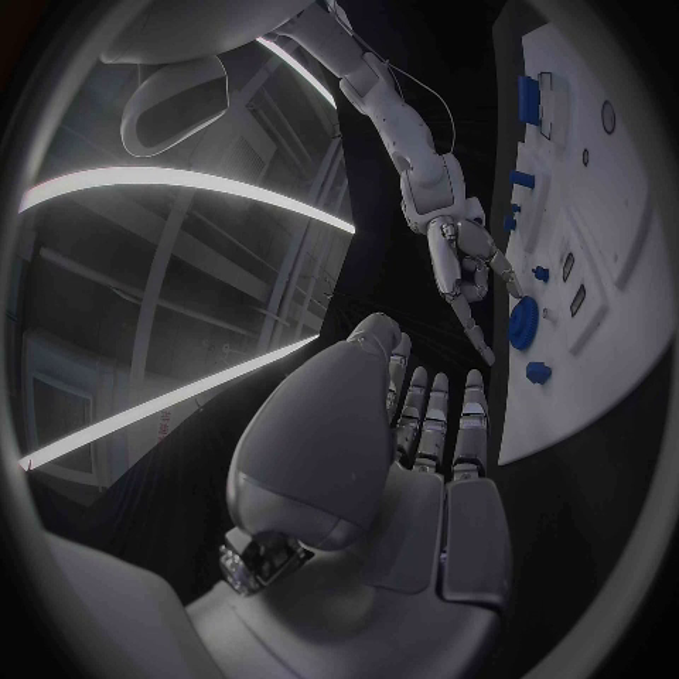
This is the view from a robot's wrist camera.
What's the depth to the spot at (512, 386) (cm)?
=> 17 cm
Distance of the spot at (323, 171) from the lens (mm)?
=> 2858 mm
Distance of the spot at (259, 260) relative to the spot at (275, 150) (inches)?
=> 54 in
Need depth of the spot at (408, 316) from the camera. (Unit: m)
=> 1.21 m
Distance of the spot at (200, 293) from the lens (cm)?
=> 183 cm
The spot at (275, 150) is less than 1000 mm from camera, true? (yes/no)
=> no
